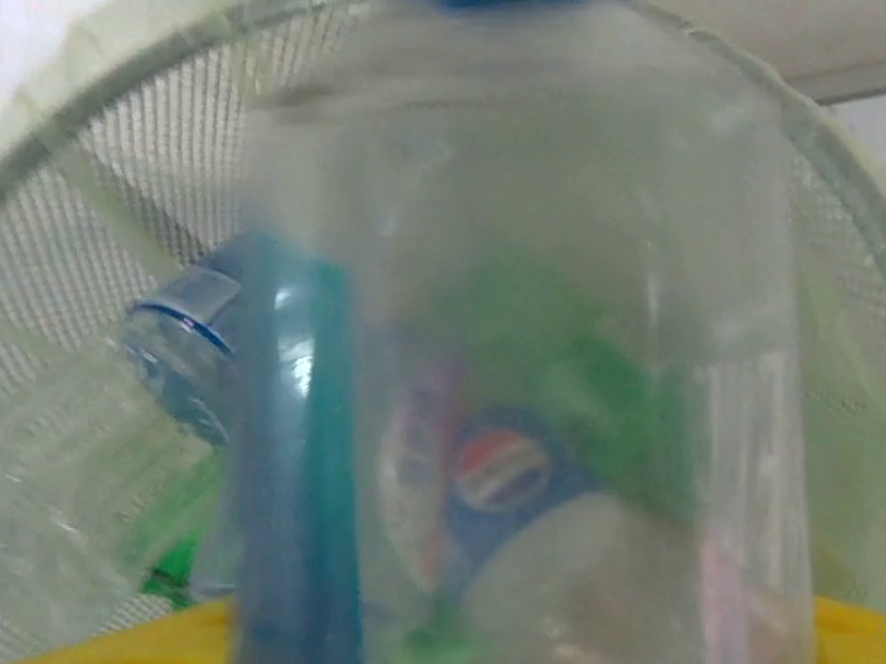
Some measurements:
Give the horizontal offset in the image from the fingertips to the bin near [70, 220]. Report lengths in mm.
140 mm left
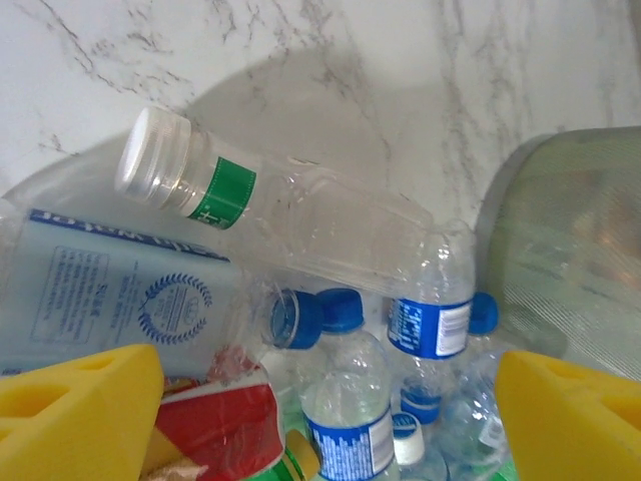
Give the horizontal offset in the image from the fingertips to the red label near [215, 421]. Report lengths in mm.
49 mm left
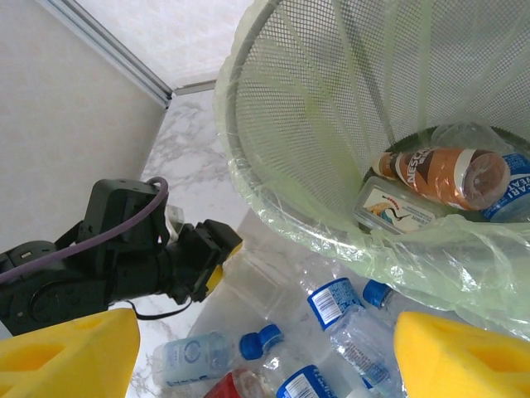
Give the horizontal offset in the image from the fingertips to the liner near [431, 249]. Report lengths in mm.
64 mm right
